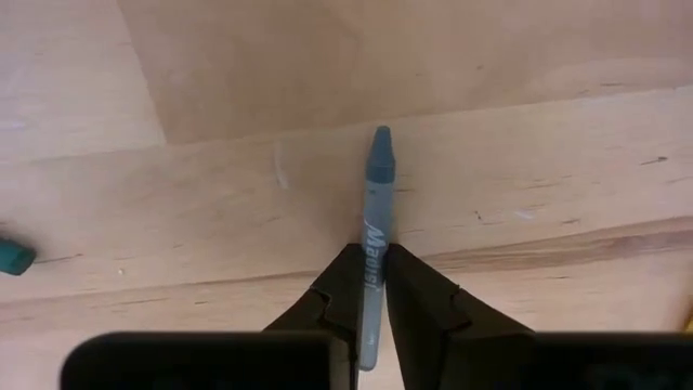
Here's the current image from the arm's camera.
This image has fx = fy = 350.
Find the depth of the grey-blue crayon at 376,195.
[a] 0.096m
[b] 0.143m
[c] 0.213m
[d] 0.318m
a
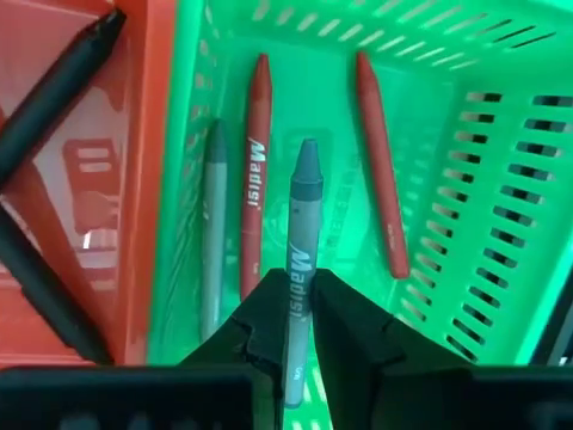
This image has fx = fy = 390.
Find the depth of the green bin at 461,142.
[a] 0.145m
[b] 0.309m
a
